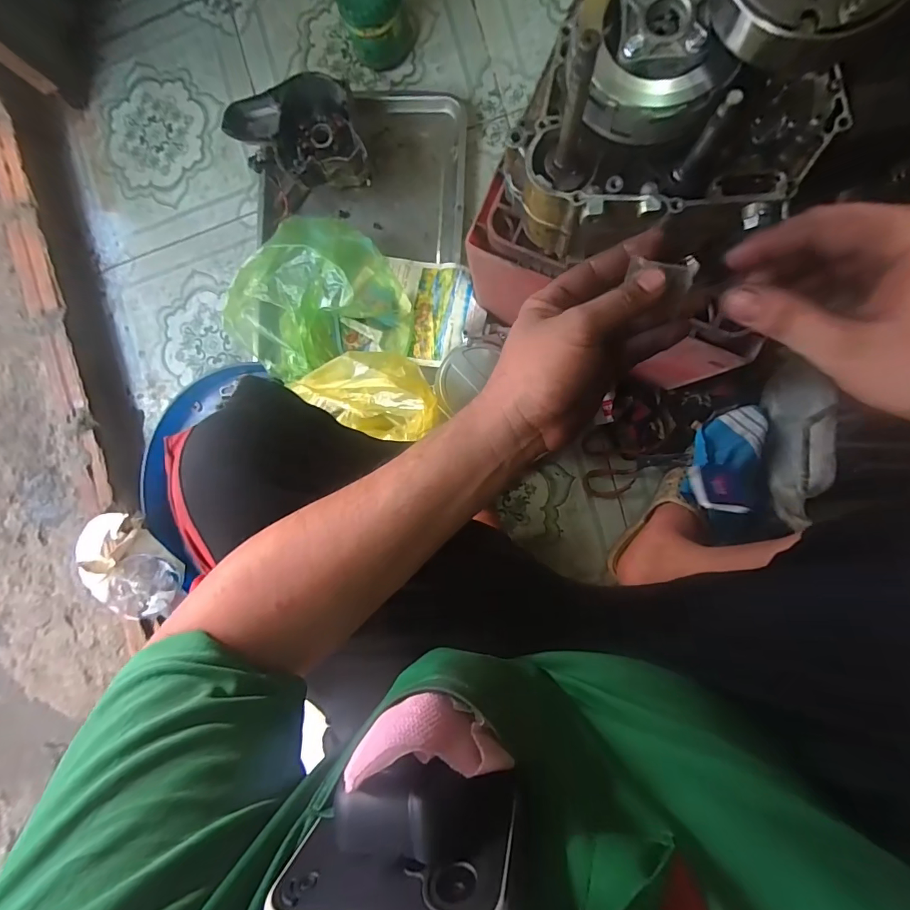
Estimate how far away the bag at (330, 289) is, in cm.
68.0
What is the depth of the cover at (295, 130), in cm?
69.8
